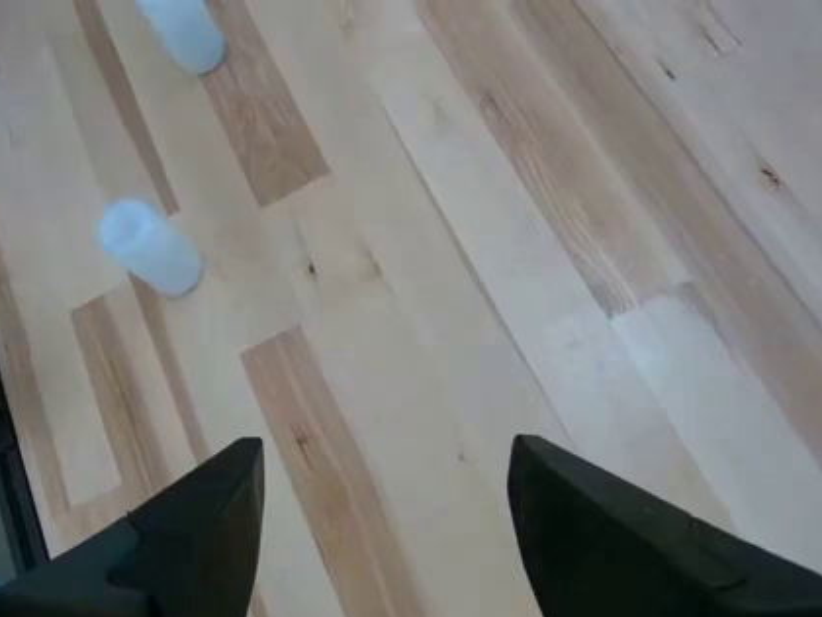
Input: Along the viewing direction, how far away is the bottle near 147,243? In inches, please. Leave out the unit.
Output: 12.4
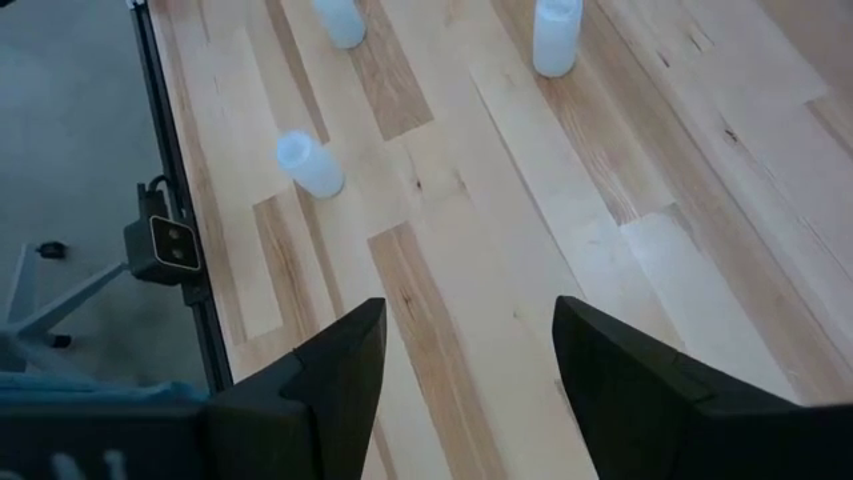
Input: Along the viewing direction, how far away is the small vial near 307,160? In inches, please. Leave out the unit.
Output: 12.3
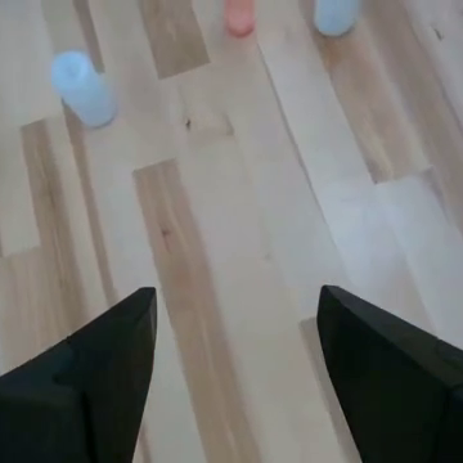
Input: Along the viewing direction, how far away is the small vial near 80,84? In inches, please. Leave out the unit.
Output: 11.9
